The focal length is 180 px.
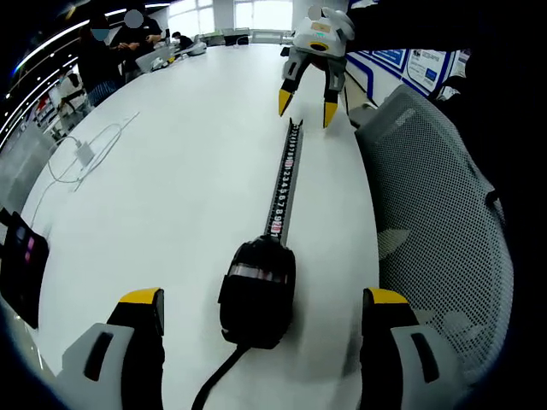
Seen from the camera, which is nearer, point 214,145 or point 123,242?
point 123,242

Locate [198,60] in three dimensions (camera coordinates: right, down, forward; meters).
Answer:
(-0.424, -0.884, 0.747)

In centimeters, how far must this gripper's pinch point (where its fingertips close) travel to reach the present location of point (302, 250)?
8.5

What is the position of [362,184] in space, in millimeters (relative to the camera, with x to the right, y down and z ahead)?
(143, -37, 251)

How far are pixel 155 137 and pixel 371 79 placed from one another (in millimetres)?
3186

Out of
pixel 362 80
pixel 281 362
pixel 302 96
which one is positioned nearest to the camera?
pixel 281 362

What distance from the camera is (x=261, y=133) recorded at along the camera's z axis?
0.304m

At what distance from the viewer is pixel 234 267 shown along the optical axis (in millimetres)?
99

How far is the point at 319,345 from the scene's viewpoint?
13.8cm

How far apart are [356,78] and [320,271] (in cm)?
367.9

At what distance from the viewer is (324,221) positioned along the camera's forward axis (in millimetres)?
215

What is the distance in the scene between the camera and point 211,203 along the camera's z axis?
22.2 centimetres

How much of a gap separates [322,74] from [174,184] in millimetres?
699

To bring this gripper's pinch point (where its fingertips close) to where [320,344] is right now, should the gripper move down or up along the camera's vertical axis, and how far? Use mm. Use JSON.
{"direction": "down", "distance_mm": 79}

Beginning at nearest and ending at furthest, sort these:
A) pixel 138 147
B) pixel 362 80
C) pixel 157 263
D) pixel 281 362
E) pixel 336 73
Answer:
pixel 281 362 < pixel 157 263 < pixel 336 73 < pixel 138 147 < pixel 362 80

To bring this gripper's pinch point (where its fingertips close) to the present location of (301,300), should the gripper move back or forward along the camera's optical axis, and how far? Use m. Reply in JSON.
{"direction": "forward", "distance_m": 0.049}

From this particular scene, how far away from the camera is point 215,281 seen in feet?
0.564

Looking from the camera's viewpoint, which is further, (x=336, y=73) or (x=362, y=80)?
(x=362, y=80)

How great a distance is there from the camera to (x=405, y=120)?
212 mm

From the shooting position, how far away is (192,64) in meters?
0.681

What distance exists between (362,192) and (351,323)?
0.180 m

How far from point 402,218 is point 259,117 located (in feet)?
1.038

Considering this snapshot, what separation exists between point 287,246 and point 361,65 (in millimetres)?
3598

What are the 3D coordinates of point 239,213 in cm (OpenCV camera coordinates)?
(-3.6, 0.7, 21.7)

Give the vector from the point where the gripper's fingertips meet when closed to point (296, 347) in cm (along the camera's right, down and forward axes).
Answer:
(2.2, 7.8, 2.2)

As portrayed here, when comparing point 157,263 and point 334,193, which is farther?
point 334,193

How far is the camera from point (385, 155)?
257 mm
